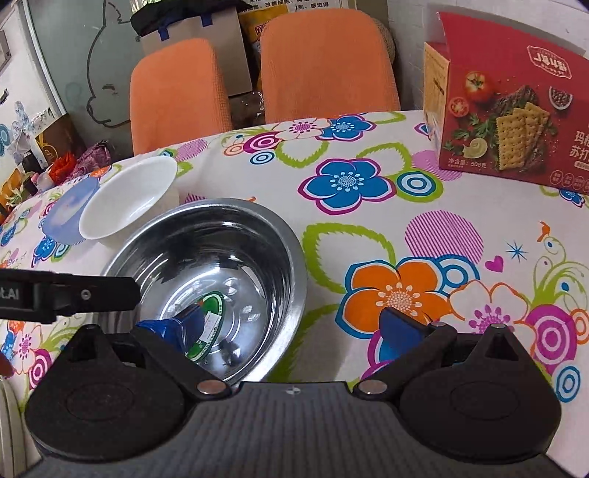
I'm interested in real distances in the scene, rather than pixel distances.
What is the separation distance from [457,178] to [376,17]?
1.093m

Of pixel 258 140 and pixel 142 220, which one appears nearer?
pixel 142 220

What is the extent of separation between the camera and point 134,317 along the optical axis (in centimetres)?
15.8

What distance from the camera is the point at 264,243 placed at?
160 millimetres

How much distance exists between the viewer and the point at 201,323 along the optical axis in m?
0.126

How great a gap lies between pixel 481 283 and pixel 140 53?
1545 mm

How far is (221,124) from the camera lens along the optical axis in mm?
701

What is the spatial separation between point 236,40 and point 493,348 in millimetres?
1099

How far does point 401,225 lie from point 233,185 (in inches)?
6.57

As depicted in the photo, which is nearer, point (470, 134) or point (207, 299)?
point (207, 299)

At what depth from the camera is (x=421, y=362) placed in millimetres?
65

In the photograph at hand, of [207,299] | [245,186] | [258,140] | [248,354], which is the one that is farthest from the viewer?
[258,140]

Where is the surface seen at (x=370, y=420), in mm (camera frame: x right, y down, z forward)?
(15, 36, 45)

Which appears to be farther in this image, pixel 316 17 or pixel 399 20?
pixel 399 20

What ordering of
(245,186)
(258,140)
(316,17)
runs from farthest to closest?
(316,17) → (258,140) → (245,186)

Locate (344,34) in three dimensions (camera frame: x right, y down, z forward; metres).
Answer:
(0.135, -0.567, 0.590)

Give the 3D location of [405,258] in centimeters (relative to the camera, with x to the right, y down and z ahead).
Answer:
(7.7, 1.3, 18.1)

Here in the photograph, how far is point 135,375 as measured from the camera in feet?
0.170

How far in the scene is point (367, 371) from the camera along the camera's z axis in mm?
136

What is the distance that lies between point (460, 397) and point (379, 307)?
0.117 metres

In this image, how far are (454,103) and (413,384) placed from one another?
0.736 feet

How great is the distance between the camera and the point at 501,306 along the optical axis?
14.0cm

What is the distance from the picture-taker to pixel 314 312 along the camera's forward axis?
0.548 ft
